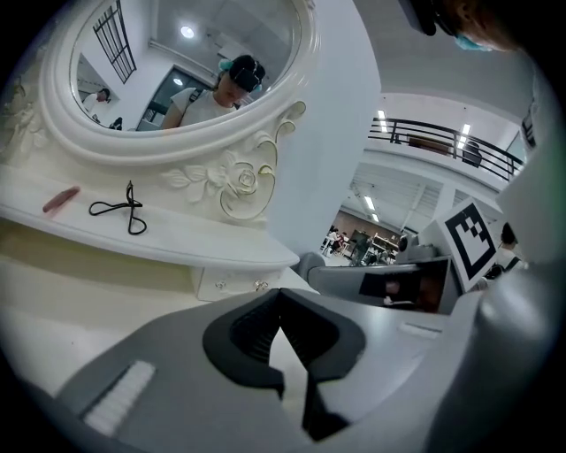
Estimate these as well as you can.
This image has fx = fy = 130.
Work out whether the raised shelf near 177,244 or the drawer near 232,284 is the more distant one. drawer
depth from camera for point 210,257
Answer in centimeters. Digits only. 14.1
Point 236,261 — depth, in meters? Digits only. 0.160
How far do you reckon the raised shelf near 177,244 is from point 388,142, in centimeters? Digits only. 353.3
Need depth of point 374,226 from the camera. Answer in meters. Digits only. 3.990
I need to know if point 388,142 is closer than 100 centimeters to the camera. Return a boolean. false
